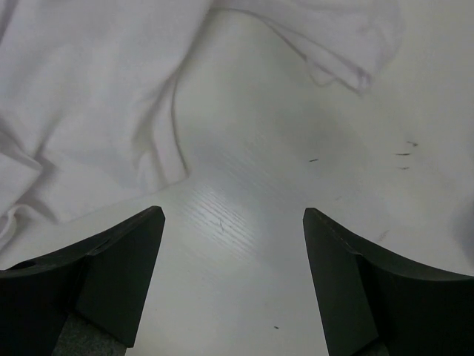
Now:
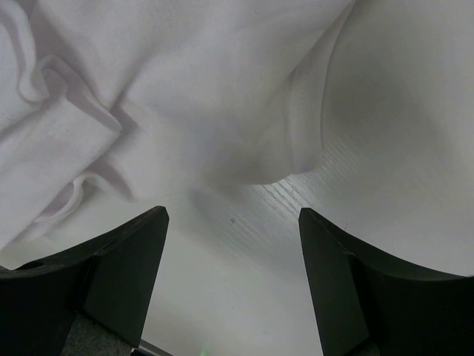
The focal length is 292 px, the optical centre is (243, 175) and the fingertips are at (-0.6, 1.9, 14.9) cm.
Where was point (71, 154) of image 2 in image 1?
[5, 190]
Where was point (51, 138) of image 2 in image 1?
out of view
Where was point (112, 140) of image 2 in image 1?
[36, 177]
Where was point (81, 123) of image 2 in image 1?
[11, 168]
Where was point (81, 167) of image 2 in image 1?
[13, 200]
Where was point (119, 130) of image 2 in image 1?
[41, 169]
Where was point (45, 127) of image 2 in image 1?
out of view
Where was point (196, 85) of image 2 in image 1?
[93, 135]
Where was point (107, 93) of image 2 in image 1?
[30, 146]
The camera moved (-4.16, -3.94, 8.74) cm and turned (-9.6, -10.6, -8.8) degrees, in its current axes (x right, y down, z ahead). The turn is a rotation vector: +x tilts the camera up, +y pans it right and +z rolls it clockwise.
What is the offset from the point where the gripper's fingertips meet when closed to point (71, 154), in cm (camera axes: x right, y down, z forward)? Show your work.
In image 1: (5, 190)
Lens distortion: small
Without the rotation = (5, 190) rotated by (9.6, 10.6, 8.8) degrees = (85, 113)
Parallax in y = 113 - 154 = -41 px
Pixels from centre = 113 - 175 = -62 px
Depth = (focal length * move down - pixels from centre * move ahead) / parallax = (292 * (-3.94) - (-62) * 8.74) / (-41) = (-1150.48 - (-541.88)) / (-41) = -608.6 / (-41) = 14.8 cm
Right of the camera = (x - centre x) * depth / focal length = (71 - 243) * 14.8 / 292 = -8.7 cm
Down from the camera = (y - centre y) * depth / focal length = (154 - 175) * 14.8 / 292 = -1.1 cm
Offset = (right, down, depth) - fingertips = (-8.7, -1.1, 14.8) - (-0.6, 1.9, 14.9) = (-8.1, -3.0, -0.1) cm
Would closing now pinch that exact spot? no
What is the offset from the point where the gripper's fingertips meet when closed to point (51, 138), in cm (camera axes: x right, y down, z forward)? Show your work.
In image 1: out of view, so can't triangulate
Estimated depth: about 14.8 cm
Right of the camera: about -9.9 cm
Down from the camera: about -1.9 cm
Offset = (right, down, depth) - fingertips = (-9.9, -1.9, 14.8) - (-0.6, 1.9, 14.9) = (-9.3, -3.8, -0.1) cm
Would closing now pinch that exact spot? no
